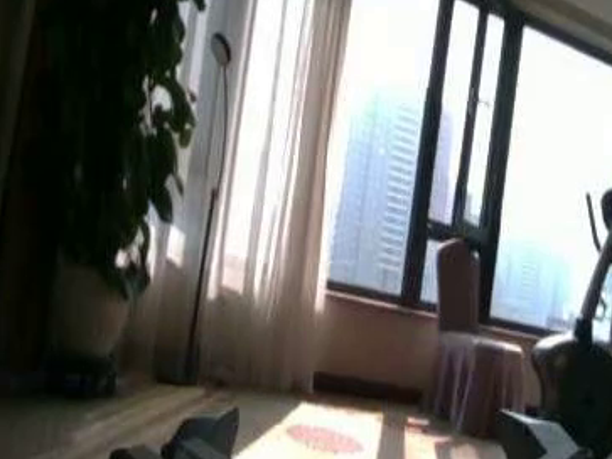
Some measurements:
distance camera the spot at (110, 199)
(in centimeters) 221.9 centimeters or so.
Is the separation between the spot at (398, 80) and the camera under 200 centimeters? No
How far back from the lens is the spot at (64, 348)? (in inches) About 92.1 inches from the camera.
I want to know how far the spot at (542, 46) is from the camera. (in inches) It's roughly 163.9 inches from the lens.
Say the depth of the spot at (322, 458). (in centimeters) Its depth is about 223.2 centimeters.
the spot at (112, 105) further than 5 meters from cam No
